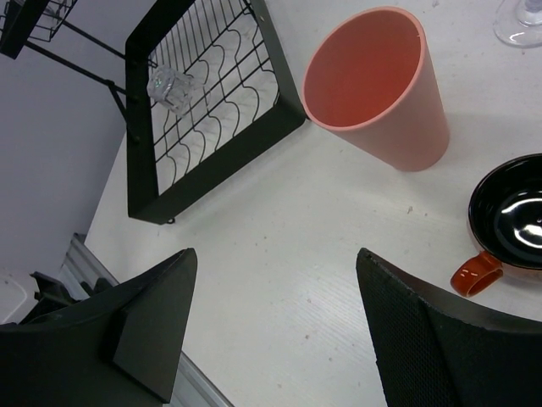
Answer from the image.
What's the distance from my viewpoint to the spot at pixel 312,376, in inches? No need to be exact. Around 13 in.
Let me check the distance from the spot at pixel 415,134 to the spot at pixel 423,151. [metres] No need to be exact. Around 0.04 m.
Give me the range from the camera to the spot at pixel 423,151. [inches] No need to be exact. Approximately 10 in.
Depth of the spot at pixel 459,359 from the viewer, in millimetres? The depth is 64 mm.
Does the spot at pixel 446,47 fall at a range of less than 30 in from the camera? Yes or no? yes
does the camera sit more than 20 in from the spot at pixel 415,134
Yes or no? no
